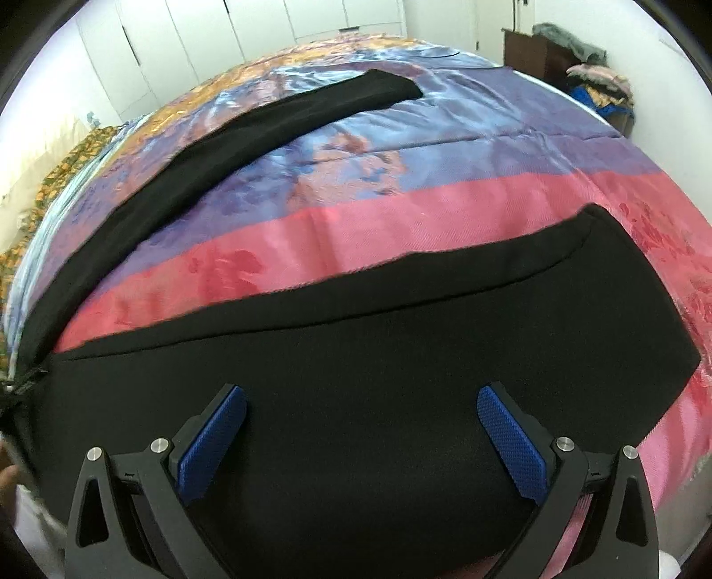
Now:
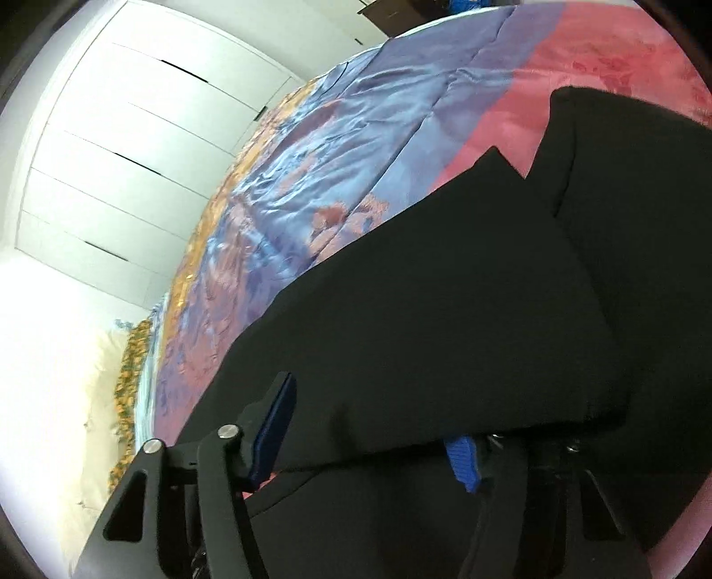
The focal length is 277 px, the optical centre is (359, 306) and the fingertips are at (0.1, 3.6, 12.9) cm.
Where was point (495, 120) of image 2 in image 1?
[533, 184]
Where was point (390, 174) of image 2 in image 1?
[424, 151]
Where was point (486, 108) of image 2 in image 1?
[533, 171]
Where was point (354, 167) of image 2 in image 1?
[399, 125]
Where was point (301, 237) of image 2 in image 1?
[313, 141]
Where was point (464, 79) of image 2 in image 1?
[537, 141]
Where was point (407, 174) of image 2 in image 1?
[438, 162]
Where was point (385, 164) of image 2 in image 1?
[425, 141]
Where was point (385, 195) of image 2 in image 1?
[409, 162]
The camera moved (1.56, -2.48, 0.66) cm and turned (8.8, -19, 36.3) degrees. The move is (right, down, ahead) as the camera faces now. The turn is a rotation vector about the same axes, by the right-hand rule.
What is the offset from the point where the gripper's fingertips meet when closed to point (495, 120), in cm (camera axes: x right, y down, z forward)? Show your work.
In image 1: (533, 184)
Lens distortion: too large to triangulate
Depth ≈ 13.9 cm
Right of the camera ≈ 9.3 cm
Down from the camera ≈ -12.6 cm
From the fingertips = (right, down, depth) - fingertips = (9.3, -12.6, 13.9) - (0.1, 3.6, 12.9) = (9.2, -16.2, 1.0) cm
Is that point where the fingertips would close? no
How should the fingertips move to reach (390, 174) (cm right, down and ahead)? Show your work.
In image 1: (424, 151)
Lens distortion: too large to triangulate
Depth ≈ 20.1 cm
Right of the camera ≈ 2.5 cm
Down from the camera ≈ -10.4 cm
From the fingertips = (right, down, depth) - fingertips = (2.5, -10.4, 20.1) - (0.1, 3.6, 12.9) = (2.4, -14.0, 7.2) cm
Is that point where the fingertips would close? no
